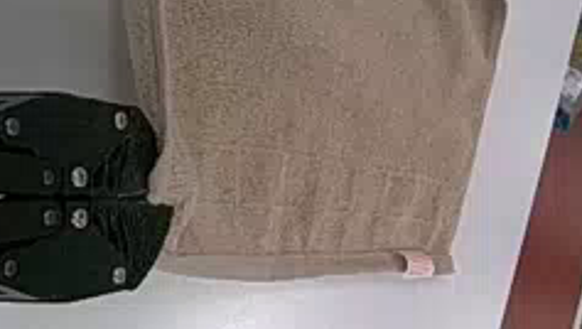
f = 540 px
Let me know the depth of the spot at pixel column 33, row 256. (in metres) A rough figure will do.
0.15 metres
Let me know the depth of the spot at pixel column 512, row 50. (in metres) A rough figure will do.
0.43 metres
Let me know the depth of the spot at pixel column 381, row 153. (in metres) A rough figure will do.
0.35 metres
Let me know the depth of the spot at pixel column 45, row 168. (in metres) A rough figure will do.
0.16 metres
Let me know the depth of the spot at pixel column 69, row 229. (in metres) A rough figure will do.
0.16 metres
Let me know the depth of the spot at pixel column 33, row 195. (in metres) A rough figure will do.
0.15 metres
